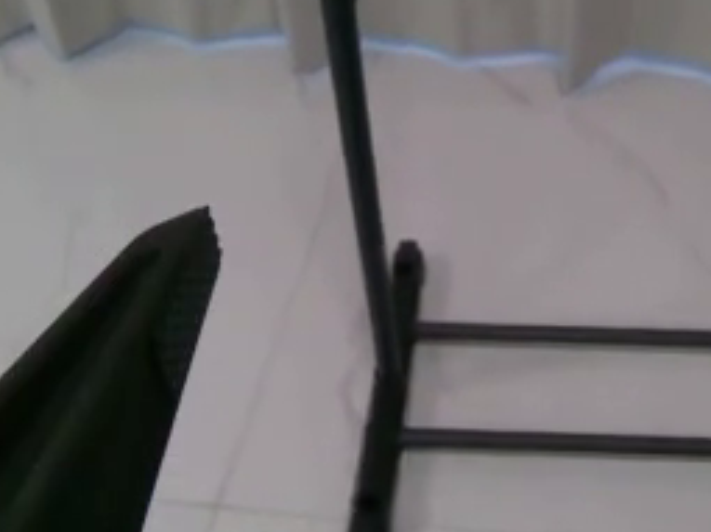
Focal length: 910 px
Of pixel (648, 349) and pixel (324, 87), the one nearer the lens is pixel (648, 349).
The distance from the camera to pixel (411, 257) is 106.5 cm.
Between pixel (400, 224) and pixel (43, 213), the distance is 45.5 cm.
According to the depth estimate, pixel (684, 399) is 91.7 cm from the camera.
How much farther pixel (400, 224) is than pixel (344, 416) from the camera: 20.2 cm.
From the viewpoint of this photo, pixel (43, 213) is 122.1 cm away.
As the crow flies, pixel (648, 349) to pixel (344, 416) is 33.7 cm.
